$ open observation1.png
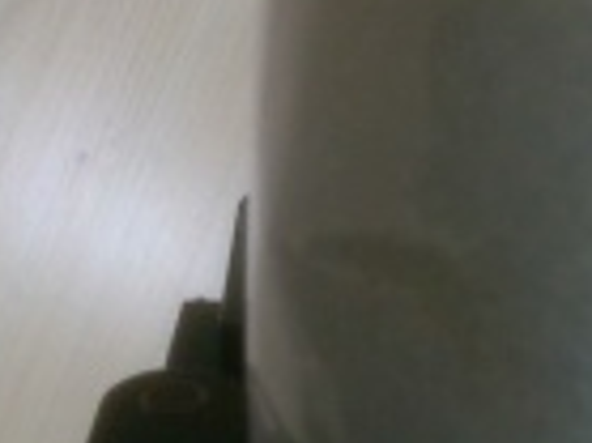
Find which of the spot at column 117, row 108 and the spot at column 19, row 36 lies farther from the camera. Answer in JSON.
{"estimate": "spot at column 117, row 108"}
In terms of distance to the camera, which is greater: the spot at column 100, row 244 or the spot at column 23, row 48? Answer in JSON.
{"estimate": "spot at column 100, row 244"}
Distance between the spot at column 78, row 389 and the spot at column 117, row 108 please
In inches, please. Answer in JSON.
{"estimate_in": 5.4}
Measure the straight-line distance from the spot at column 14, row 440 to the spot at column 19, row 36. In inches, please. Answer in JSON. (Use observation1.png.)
{"estimate_in": 7.0}
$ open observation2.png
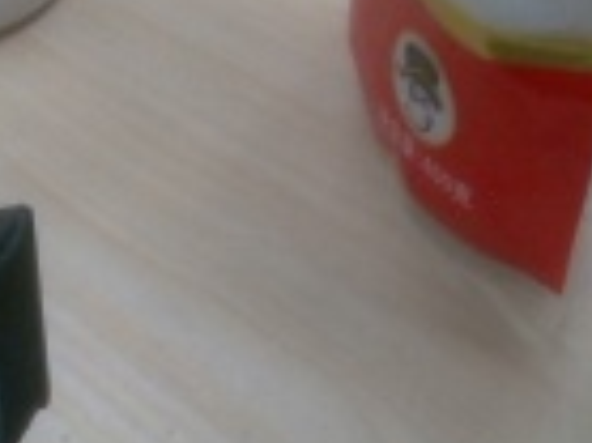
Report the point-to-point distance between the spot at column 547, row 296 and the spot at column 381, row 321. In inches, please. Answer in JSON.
{"estimate_in": 1.4}
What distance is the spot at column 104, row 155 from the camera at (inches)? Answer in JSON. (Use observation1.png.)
{"estimate_in": 14.7}
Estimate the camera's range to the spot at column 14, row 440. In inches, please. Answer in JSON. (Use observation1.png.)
{"estimate_in": 15.2}
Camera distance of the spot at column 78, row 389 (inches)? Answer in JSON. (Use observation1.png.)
{"estimate_in": 16.8}
